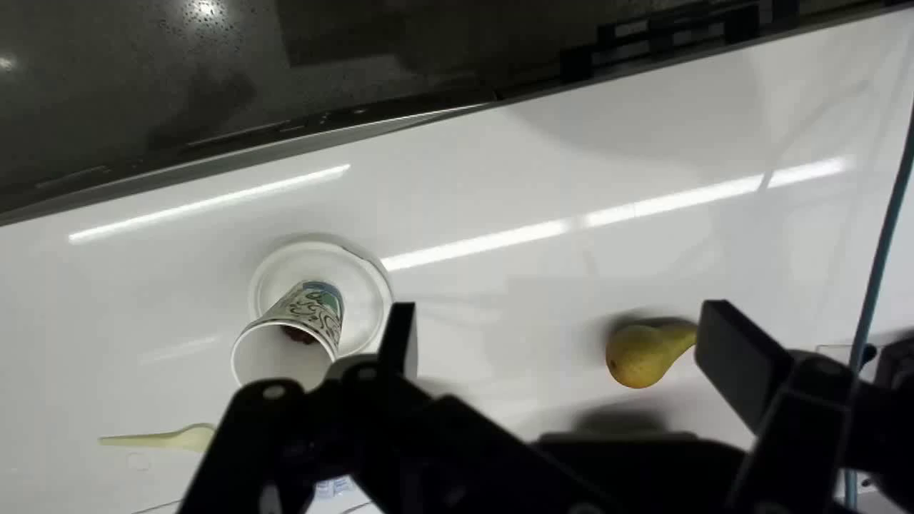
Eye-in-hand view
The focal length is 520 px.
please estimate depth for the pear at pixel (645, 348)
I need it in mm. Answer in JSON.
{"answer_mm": 527}
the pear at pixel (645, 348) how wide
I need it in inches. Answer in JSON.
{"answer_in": 3.0}
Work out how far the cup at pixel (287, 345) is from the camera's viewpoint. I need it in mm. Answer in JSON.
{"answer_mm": 528}
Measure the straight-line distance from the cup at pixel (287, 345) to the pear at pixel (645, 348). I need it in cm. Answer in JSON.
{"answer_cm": 36.1}
